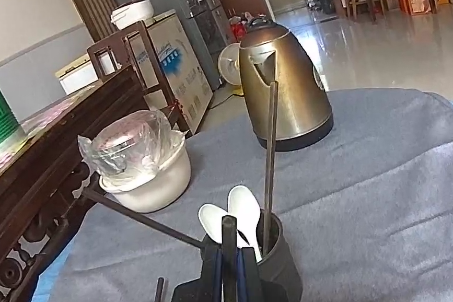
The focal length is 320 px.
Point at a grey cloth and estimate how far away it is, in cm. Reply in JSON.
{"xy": [422, 232], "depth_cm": 31.4}
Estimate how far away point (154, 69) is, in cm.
155.1
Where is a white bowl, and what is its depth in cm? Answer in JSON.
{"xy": [169, 183], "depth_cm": 54.3}
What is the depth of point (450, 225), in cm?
30.0
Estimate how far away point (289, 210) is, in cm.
43.8
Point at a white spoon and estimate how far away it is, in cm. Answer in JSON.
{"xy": [245, 207], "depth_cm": 30.4}
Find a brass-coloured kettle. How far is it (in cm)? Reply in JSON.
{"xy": [271, 56], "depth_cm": 48.3}
